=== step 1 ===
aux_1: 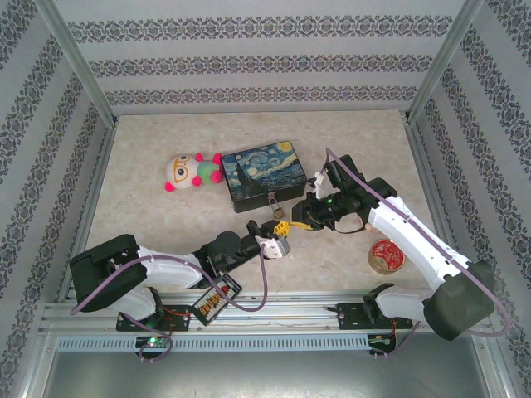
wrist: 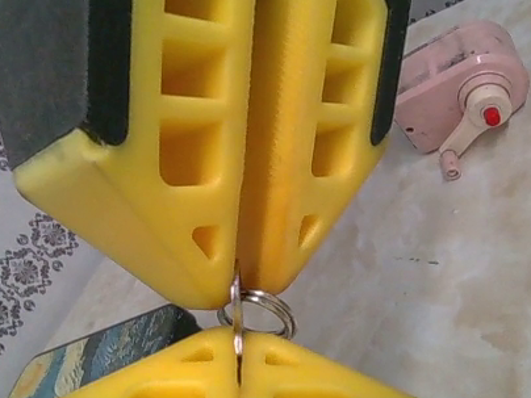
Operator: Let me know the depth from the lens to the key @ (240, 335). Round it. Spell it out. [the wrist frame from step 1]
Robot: three inches
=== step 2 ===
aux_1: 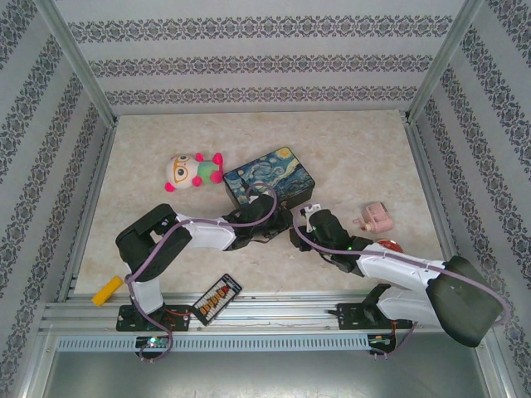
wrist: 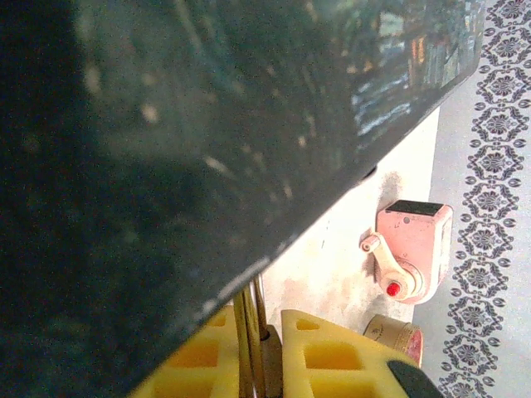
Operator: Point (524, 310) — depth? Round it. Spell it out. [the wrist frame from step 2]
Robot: eighteen inches
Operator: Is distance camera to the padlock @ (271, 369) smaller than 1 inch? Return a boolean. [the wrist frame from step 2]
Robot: false
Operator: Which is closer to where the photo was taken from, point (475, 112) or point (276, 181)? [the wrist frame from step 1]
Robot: point (276, 181)
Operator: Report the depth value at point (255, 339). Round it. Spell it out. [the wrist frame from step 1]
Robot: three inches
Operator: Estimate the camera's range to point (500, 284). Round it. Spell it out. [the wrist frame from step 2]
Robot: nineteen inches
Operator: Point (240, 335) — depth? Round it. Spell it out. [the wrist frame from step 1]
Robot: three inches
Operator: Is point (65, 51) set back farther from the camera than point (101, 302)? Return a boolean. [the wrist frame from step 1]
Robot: false
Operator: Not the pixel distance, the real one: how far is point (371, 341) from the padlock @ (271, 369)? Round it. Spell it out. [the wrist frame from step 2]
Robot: one inch
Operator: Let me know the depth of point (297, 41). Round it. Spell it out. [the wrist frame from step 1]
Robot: three inches
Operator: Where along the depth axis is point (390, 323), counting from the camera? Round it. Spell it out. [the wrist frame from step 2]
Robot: thirteen inches
